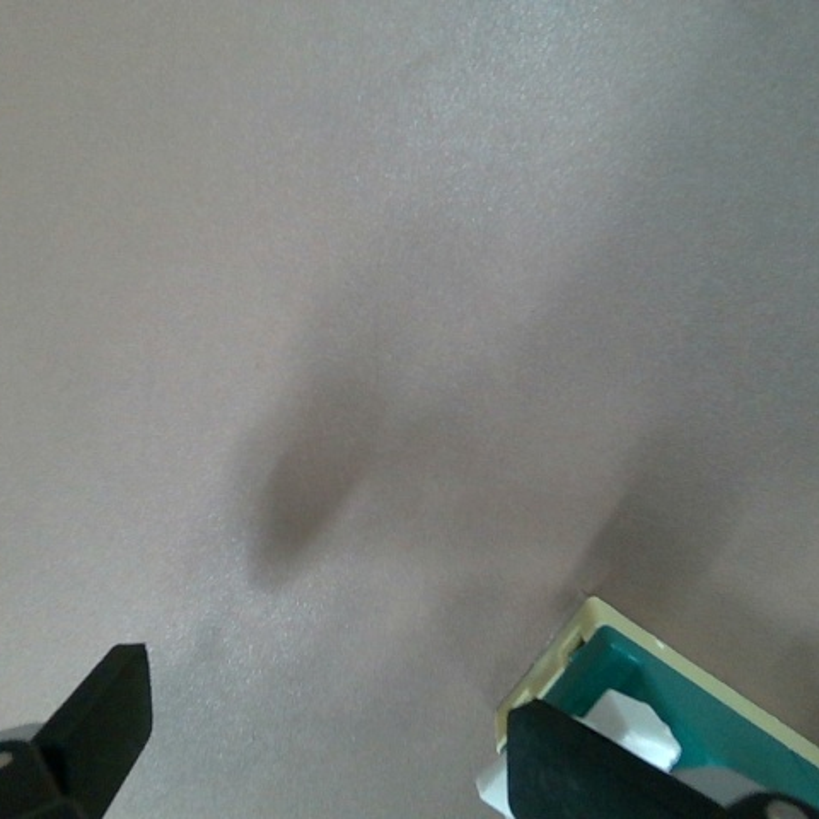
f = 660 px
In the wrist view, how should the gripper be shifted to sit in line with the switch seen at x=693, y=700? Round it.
The alignment correction needed for the switch seen at x=693, y=700 in the gripper's own frame is 8 cm right and 0 cm down.
